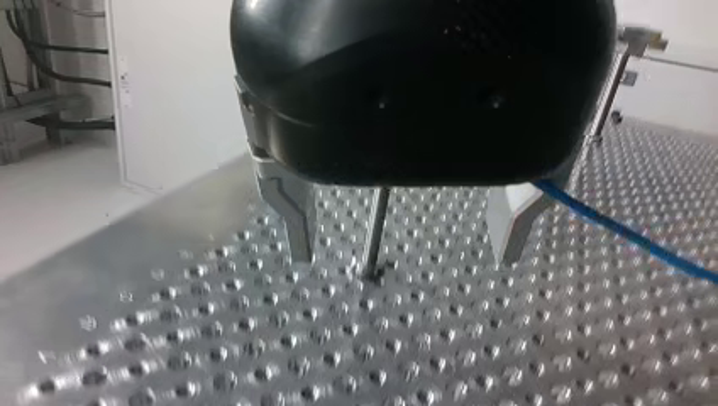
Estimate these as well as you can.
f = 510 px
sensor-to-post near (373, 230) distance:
25.8 centimeters.
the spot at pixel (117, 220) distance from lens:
27.6 centimeters.
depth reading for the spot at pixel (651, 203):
41.2 centimeters.
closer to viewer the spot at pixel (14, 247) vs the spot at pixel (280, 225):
The spot at pixel (280, 225).
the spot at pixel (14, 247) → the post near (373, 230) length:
146.7 centimeters.
